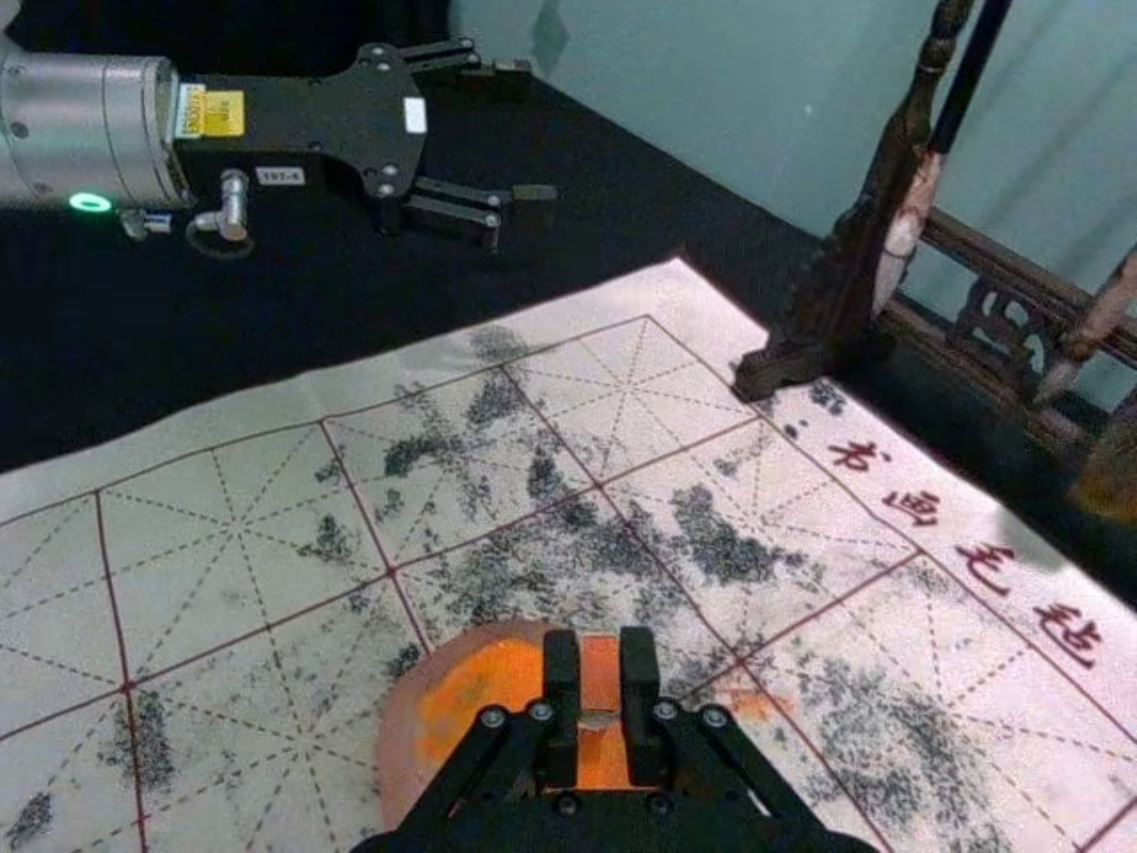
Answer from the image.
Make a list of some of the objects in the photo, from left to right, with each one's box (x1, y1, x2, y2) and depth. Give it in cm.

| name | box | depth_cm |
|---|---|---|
| white calligraphy practice cloth | [0, 261, 1137, 853] | 26.7 |
| calligraphy brush | [872, 0, 1013, 316] | 28.6 |
| calligraphy brush | [1034, 245, 1137, 407] | 22.9 |
| calligraphy brush | [1071, 389, 1137, 524] | 23.1 |

